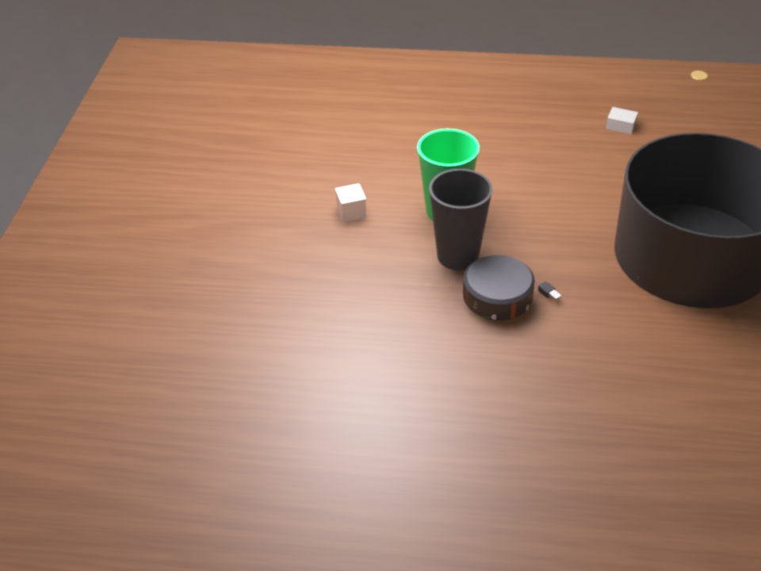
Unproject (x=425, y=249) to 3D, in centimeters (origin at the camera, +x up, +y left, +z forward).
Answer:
(4.6, -5.7, 128.1)

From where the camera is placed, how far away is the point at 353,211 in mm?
1316

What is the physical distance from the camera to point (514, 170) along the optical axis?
1395 millimetres

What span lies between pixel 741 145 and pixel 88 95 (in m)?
0.965

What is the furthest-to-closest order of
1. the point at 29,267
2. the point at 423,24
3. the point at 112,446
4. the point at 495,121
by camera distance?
the point at 423,24, the point at 495,121, the point at 29,267, the point at 112,446

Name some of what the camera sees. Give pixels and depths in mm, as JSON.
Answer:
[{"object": "plug", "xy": [548, 291], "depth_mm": 1207}, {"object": "can", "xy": [498, 287], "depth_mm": 1178}]

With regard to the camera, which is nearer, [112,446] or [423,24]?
[112,446]

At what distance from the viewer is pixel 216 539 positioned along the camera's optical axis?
3.224 ft

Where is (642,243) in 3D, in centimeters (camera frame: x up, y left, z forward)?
(4.9, -31.0, 118.1)

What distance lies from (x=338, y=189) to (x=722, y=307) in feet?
1.659

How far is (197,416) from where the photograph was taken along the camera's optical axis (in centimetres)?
109.4

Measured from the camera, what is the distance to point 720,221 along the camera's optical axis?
130.1 cm

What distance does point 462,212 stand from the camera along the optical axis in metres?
1.172

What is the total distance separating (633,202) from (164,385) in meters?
0.581

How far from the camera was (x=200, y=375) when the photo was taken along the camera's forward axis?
1.137 metres

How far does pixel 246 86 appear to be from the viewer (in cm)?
156.4

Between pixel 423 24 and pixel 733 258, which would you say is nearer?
pixel 733 258

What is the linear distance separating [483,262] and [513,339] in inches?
4.19
